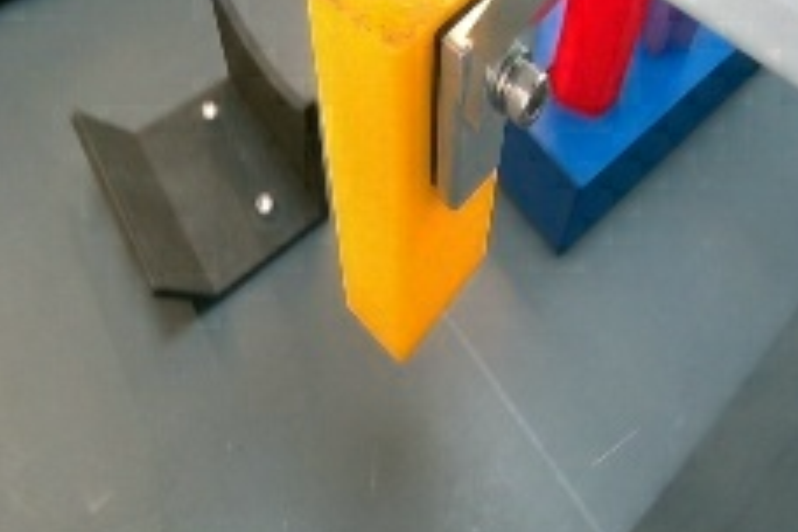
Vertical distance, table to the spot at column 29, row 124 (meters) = 0.000
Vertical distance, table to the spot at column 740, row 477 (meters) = 0.029
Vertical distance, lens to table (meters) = 0.273
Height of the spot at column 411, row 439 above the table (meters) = 0.000
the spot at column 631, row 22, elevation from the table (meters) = 0.098
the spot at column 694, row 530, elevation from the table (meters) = 0.027
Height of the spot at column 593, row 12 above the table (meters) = 0.100
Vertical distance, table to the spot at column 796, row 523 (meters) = 0.051
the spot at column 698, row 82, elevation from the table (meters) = 0.050
